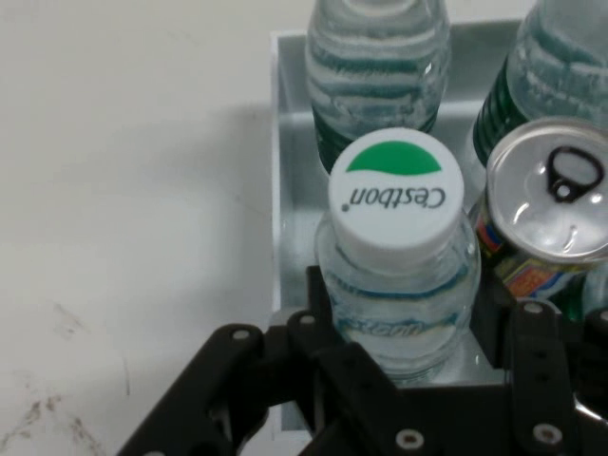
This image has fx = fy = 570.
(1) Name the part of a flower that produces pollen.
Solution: The anther, part of the stamen
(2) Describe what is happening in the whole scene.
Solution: A black gripper is positioned around a clear bottle that stands in a pale container. Other bottles and a can are packed in beside it, while the left side of the surface is mostly empty.
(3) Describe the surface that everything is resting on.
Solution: It is a plain whitish surface with some brownish scuffs and stains.
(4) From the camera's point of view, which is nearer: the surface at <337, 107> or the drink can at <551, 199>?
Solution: The drink can at <551, 199>.
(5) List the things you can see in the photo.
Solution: There are clear plastic bottles, a metal can with a black pull tab, a pale tray and a black gripper.
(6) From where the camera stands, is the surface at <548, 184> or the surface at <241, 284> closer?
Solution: The surface at <548, 184>.
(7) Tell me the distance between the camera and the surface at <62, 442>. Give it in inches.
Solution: 12.5 in.
